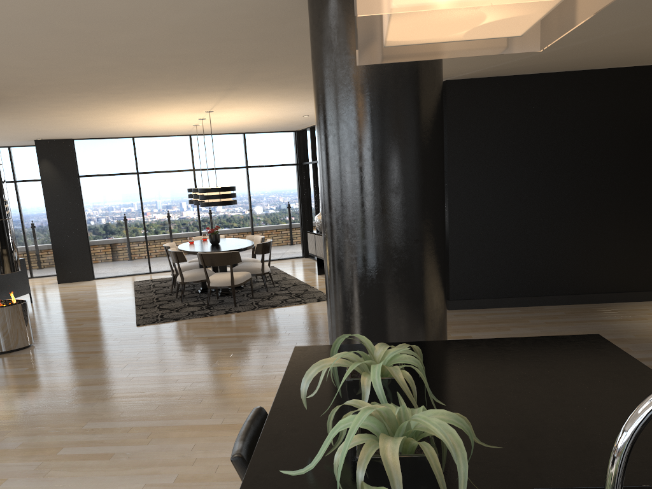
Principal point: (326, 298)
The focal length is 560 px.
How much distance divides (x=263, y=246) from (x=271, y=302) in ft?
3.48

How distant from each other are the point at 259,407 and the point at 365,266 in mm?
1365

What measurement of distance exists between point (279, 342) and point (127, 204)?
6.65 meters

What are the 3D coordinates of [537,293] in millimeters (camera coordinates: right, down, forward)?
(2612, -64, 6955)

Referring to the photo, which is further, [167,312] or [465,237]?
[167,312]

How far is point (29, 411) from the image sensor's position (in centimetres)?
461

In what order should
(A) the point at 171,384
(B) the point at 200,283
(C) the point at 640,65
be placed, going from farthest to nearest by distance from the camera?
(B) the point at 200,283, (C) the point at 640,65, (A) the point at 171,384

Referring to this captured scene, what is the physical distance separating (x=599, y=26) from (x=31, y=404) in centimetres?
552

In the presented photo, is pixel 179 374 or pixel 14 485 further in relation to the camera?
pixel 179 374

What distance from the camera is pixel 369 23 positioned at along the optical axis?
5.46 ft

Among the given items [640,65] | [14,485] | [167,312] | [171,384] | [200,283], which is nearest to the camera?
[14,485]

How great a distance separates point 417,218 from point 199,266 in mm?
6359

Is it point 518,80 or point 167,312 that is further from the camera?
point 167,312

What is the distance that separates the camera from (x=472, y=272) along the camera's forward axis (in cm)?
695

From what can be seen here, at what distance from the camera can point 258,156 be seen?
39.0ft

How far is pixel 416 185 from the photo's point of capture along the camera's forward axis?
3.13 metres

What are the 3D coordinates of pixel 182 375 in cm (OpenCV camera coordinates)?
(-134, 72, 525)

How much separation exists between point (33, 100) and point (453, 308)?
5.40m

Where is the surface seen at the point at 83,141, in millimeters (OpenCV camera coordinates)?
(-4667, -3019, 10829)

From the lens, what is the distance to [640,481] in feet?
3.80

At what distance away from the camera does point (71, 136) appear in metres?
10.3

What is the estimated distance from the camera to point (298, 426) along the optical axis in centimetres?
151

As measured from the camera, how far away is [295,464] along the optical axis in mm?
1315
